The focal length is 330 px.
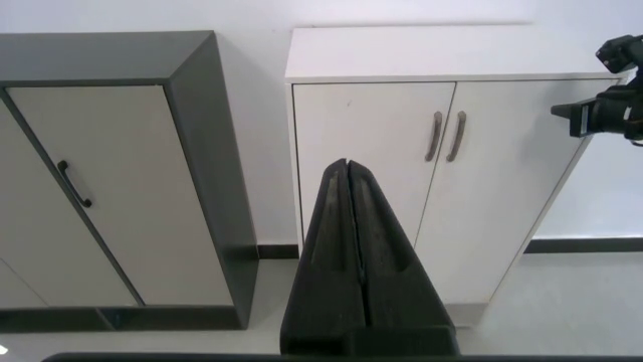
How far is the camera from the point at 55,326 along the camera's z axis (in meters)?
0.97

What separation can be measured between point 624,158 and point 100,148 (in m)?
1.30

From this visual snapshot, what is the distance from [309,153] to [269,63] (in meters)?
0.30

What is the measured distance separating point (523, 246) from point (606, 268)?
655 mm

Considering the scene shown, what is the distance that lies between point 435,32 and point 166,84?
0.51 m

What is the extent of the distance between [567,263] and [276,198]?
3.243 ft

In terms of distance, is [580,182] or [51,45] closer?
[51,45]

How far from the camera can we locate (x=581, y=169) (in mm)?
983

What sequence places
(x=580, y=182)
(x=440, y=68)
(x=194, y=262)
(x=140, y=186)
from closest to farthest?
(x=440, y=68) < (x=140, y=186) < (x=194, y=262) < (x=580, y=182)

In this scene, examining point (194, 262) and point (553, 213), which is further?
point (553, 213)

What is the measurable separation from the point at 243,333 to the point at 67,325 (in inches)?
19.73

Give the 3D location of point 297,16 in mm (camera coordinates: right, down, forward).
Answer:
(-46, -347, 692)

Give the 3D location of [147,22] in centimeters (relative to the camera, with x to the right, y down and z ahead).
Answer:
(-35.6, -33.6, 69.5)

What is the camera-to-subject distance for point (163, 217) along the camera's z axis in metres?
0.67

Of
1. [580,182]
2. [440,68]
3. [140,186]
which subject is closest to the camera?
[440,68]

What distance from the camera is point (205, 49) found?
64.6cm

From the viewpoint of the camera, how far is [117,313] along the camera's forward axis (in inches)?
38.08

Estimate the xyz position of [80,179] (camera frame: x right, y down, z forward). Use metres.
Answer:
(-0.435, -0.011, 0.614)

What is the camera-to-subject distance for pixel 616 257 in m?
1.15

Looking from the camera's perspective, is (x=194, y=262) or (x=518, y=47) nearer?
(x=518, y=47)

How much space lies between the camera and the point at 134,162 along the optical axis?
1.923 feet

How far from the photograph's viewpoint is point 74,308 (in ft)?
2.99

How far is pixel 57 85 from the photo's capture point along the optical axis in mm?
506
